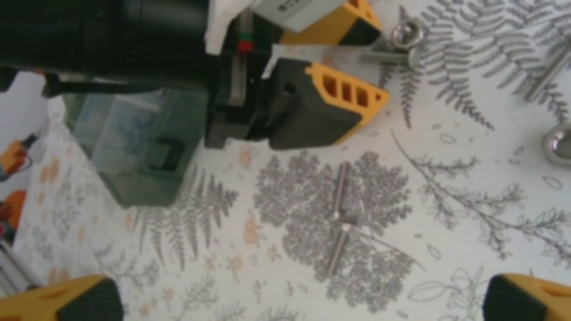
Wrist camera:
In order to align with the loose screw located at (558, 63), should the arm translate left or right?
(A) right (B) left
A
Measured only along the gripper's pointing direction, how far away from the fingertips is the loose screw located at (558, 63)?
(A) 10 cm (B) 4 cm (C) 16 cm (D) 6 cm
A
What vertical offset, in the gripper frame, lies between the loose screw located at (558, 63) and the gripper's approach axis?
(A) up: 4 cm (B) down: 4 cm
A
